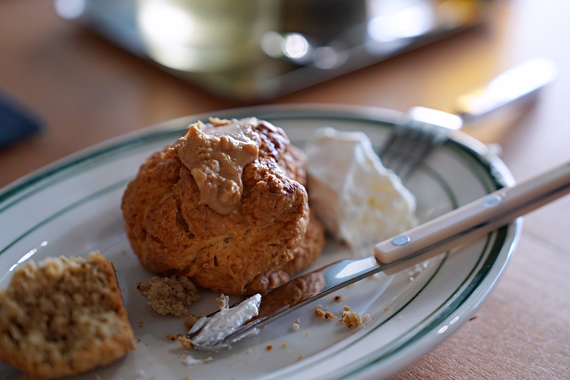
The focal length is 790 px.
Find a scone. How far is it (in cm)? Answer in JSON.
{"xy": [221, 206], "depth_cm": 27.0}
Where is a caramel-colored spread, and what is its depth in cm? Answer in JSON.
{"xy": [219, 160], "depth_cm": 27.2}
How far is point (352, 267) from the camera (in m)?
0.279
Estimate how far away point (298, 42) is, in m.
0.485
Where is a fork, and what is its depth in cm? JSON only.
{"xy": [469, 111], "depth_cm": 40.3}
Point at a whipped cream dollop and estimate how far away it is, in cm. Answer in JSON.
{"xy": [356, 190], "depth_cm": 32.5}
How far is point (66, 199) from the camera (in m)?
0.318
